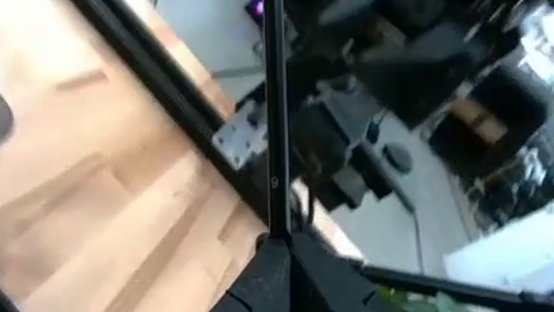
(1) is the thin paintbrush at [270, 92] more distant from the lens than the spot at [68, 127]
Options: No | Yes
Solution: No
